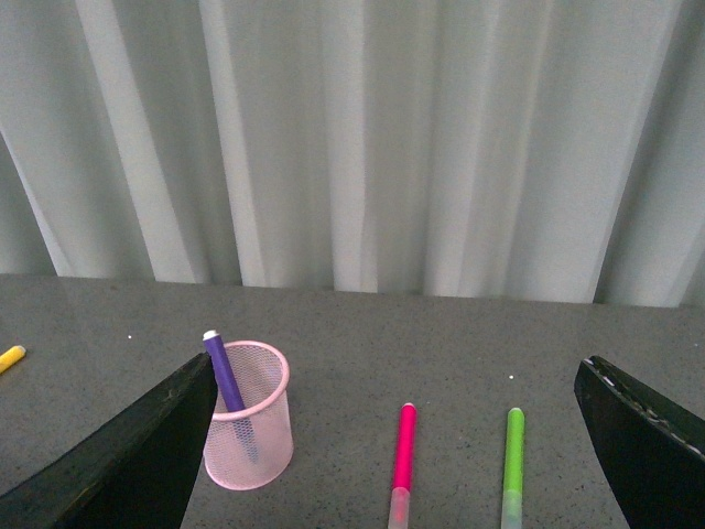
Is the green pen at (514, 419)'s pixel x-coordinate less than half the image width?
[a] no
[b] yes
[a] no
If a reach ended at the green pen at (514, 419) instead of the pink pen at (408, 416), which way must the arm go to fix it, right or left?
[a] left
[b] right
[a] left
